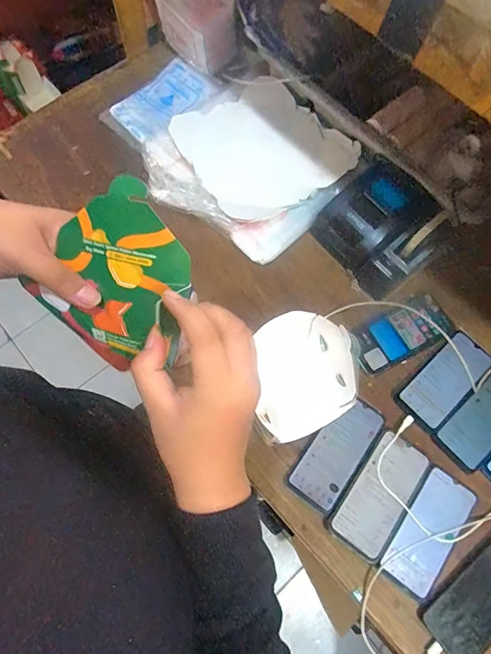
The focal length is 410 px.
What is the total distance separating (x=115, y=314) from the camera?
0.291m

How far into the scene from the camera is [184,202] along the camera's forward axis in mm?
669

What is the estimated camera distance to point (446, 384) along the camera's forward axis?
1.974 ft

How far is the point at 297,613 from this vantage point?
115.9cm

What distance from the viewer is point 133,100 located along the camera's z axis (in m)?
0.737

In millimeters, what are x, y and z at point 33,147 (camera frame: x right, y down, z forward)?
(-378, -321, 728)

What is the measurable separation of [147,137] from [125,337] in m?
0.534

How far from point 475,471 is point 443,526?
9.0 cm

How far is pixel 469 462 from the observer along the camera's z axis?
57.1 cm

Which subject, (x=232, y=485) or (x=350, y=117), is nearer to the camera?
(x=232, y=485)

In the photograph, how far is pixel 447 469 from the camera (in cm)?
57.3

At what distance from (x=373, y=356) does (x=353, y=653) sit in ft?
3.314

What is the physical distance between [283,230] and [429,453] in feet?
1.326

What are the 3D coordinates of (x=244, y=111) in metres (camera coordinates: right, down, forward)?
(-0.002, -0.374, 0.705)

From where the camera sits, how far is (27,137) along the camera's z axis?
0.721 metres

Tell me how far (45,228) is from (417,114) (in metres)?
0.622

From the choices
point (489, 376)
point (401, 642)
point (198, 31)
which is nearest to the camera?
point (401, 642)

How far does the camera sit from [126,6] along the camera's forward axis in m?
0.698

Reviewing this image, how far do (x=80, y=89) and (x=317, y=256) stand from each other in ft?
1.802

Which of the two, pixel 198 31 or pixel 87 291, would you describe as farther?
pixel 198 31

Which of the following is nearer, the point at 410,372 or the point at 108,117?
the point at 410,372

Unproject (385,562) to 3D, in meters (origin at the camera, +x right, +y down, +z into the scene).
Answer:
(0.182, 0.308, 0.531)

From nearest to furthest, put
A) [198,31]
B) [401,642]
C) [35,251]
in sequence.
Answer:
[35,251]
[401,642]
[198,31]
